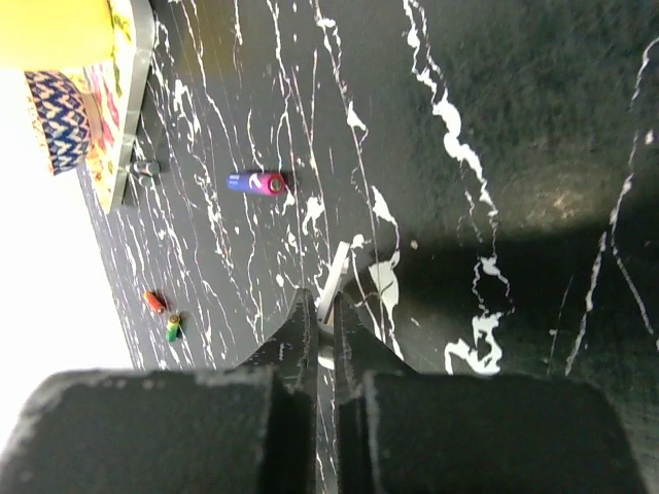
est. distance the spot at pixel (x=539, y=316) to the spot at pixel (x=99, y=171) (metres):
0.517
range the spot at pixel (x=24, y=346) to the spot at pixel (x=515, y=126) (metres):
0.789
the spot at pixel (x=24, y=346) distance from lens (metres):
0.642
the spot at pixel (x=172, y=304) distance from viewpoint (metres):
0.403
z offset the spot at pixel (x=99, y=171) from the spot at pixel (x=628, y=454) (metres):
0.452
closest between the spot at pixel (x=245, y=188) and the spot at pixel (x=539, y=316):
spot at pixel (x=539, y=316)
